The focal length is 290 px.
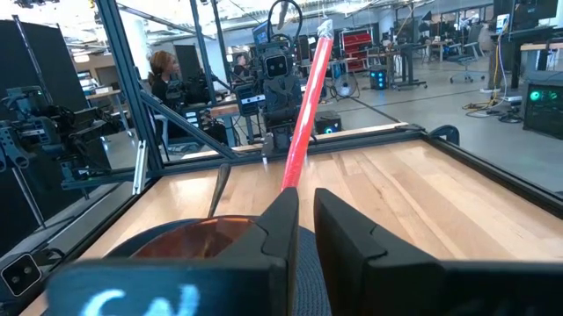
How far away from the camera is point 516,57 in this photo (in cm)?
308.6

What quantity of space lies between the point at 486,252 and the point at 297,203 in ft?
1.196

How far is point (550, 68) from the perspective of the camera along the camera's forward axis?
9.363ft

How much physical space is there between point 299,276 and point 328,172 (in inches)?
13.39

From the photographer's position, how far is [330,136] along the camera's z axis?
85.6cm

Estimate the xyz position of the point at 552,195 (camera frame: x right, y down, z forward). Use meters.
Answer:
(0.395, 0.058, 0.410)

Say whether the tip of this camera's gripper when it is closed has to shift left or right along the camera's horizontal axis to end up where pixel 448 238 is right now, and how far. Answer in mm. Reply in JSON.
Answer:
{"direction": "right", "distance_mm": 214}

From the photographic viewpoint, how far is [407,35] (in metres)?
4.503

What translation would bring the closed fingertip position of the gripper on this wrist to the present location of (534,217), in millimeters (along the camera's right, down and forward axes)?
(341, 67, 280)

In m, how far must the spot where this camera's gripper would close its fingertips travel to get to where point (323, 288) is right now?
0.256

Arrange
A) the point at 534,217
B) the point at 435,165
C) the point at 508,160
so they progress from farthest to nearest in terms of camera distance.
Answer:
the point at 508,160, the point at 435,165, the point at 534,217

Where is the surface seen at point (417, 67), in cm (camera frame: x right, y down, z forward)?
(228.4, -147.1, 471.2)

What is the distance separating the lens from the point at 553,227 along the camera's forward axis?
365 mm

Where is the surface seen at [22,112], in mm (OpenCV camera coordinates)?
(-593, -98, 648)

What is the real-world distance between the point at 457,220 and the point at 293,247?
0.429 metres

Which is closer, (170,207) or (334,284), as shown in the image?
(334,284)

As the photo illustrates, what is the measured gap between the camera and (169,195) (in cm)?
68.3

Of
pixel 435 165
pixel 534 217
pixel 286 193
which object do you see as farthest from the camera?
pixel 435 165

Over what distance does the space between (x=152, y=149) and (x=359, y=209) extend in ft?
1.942

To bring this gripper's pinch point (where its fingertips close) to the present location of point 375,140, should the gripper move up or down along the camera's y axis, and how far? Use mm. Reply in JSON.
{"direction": "up", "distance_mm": 61}

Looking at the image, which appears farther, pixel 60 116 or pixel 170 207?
pixel 60 116

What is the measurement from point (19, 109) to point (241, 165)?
0.532m

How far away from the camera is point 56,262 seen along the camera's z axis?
433 millimetres

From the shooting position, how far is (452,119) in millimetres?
3035

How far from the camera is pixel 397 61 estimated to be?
4659mm

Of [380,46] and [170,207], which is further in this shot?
[380,46]

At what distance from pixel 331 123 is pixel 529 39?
2.280 m
